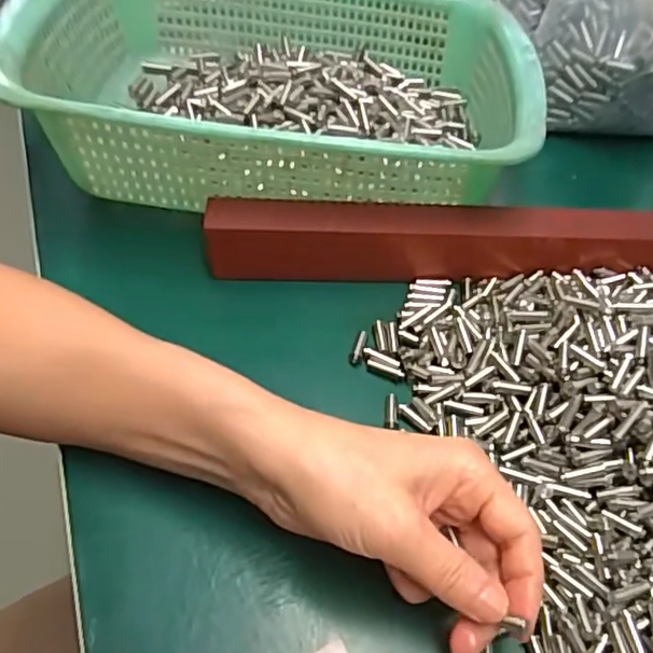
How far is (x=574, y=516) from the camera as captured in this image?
268mm

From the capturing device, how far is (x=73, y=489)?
0.953 feet

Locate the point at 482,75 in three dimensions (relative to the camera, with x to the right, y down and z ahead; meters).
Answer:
(0.118, -0.179, 0.479)

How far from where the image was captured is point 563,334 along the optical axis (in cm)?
31.6

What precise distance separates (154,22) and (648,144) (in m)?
0.38

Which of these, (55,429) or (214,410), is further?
(55,429)

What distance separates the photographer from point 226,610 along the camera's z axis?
25.5cm

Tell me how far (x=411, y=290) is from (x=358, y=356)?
2.38 inches

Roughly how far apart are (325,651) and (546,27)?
0.44 m

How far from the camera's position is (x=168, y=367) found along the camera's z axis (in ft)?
0.87

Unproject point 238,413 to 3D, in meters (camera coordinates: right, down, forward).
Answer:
(-0.031, 0.035, 0.245)

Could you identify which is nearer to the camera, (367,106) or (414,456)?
(414,456)

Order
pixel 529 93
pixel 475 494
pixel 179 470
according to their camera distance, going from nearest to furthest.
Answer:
1. pixel 475 494
2. pixel 179 470
3. pixel 529 93

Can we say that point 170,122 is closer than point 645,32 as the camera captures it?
Yes

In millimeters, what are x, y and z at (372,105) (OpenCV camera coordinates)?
(34, -140, 436)

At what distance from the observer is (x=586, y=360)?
0.982 ft

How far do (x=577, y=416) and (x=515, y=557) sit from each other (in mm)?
97

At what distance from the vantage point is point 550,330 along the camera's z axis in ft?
1.05

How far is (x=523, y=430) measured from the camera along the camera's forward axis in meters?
0.31

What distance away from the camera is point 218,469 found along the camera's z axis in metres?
0.26

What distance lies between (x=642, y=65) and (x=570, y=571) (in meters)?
0.35

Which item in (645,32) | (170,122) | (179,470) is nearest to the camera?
(179,470)

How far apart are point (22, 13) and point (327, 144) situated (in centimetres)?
19.0
